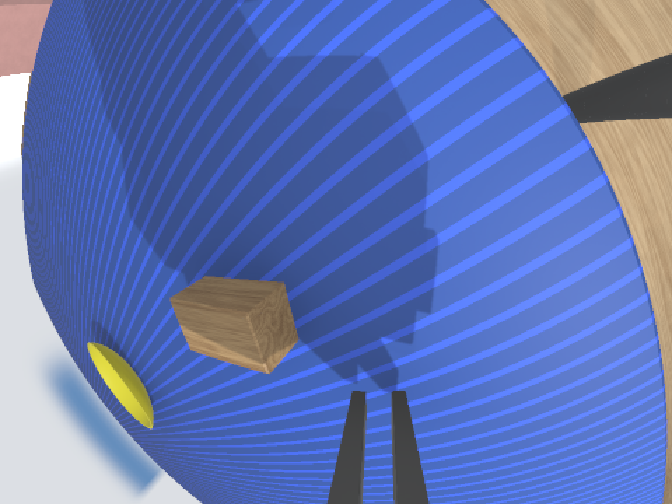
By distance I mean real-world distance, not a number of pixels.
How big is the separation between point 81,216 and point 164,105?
174 mm

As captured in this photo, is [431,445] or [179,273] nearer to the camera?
[431,445]

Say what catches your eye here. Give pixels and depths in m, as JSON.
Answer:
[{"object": "block", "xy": [237, 321], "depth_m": 0.108}, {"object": "bowl", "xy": [119, 385], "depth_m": 0.312}]

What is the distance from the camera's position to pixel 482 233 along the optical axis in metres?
0.086

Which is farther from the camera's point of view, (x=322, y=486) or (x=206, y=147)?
(x=322, y=486)

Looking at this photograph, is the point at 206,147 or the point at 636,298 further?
the point at 206,147

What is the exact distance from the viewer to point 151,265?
17.1cm

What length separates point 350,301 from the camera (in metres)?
0.116

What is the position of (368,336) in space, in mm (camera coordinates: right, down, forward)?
(13, 34, 119)

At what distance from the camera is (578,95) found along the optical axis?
0.465 m

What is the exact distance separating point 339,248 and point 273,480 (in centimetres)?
26.8

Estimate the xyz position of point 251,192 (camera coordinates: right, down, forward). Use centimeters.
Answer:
(-3.4, -2.3, 11.7)

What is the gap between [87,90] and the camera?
0.499 feet

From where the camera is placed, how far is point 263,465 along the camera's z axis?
0.227 m

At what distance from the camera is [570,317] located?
3.21 inches

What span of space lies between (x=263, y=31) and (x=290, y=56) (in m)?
0.018

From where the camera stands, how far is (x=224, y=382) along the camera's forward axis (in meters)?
0.185

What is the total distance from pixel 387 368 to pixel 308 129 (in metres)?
0.099
